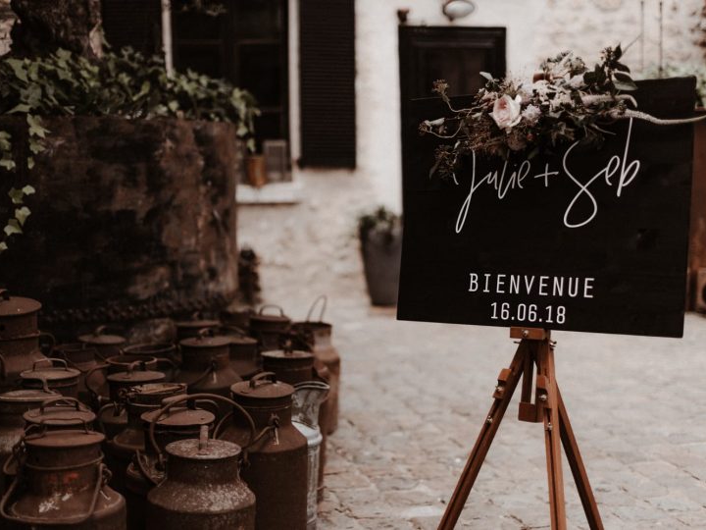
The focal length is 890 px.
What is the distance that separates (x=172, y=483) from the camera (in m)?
2.72

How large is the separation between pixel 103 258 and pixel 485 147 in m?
2.28

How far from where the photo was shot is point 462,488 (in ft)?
10.1

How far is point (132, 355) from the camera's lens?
12.8ft

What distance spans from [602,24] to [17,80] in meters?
7.04

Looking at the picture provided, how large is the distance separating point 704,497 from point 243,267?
5.60m

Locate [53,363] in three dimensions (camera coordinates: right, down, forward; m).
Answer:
(-1.28, 0.42, 3.82)

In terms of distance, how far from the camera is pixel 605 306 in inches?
110

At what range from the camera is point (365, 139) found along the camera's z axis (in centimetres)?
934

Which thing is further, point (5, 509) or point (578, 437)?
point (578, 437)

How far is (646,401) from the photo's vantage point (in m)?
5.43

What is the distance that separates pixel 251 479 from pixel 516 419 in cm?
250

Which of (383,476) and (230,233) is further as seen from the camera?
(230,233)

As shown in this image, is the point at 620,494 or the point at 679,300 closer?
the point at 679,300

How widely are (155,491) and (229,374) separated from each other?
1022 mm

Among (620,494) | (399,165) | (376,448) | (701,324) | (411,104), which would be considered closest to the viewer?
(411,104)

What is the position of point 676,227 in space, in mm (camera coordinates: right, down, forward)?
(983, -115, 2714)

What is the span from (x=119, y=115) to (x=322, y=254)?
4.91 m

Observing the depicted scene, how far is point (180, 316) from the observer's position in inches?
189

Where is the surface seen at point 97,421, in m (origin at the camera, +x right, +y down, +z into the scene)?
(-0.97, 0.59, 3.40)

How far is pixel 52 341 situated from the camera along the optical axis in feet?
14.1

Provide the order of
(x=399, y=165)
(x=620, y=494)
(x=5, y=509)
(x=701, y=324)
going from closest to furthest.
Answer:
(x=5, y=509) < (x=620, y=494) < (x=701, y=324) < (x=399, y=165)

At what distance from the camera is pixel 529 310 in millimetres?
2918
